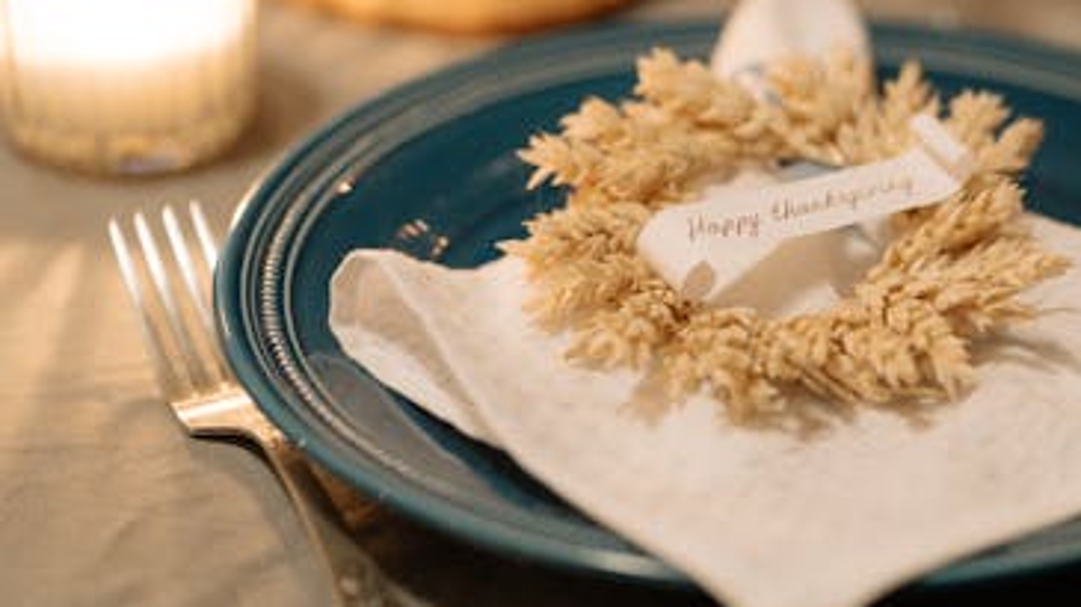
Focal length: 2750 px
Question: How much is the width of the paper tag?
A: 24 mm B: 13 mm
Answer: B

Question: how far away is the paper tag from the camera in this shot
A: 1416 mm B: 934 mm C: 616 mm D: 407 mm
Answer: C

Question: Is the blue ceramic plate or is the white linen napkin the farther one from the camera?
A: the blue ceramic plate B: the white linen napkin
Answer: A

